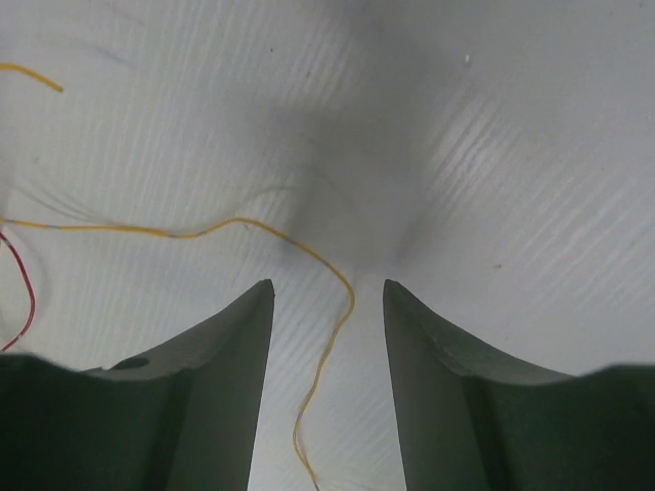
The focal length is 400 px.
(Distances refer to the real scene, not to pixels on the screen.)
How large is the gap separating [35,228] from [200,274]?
0.074m

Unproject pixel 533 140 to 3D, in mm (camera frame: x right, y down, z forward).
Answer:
(73, -37, 140)

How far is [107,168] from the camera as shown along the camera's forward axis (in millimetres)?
157

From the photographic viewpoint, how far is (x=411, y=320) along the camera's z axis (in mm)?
105

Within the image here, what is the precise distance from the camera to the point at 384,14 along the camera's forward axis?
0.127 meters

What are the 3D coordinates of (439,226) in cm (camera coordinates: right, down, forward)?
(4.4, -0.8, 15.8)

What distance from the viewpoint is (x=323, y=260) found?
0.168 meters

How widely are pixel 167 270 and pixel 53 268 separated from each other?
0.054 m

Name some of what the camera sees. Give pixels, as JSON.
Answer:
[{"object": "single yellow cable", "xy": [330, 343]}]

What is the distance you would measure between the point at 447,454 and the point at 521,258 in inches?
4.40

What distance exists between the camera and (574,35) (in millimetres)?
125

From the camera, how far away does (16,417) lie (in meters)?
0.034

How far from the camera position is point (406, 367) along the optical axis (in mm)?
106

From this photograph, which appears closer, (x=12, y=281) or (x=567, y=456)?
(x=567, y=456)

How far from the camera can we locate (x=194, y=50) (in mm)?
136

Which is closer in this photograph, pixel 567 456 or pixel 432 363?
pixel 567 456

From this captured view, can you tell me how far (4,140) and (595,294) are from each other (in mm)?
247

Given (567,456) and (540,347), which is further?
(540,347)
